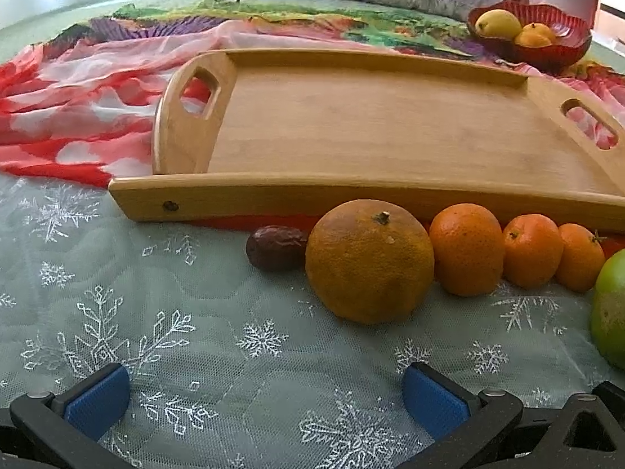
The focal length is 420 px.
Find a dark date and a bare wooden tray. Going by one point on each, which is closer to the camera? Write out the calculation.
Dark date: at (274, 248), depth ≈ 17.9 cm
Bare wooden tray: at (384, 138), depth ≈ 26.6 cm
Comparison: 17.9 < 26.6
Answer: dark date
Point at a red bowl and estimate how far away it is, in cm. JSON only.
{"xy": [533, 34], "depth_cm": 47.5}
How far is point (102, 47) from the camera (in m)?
0.491
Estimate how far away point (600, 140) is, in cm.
27.0
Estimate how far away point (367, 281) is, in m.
0.147
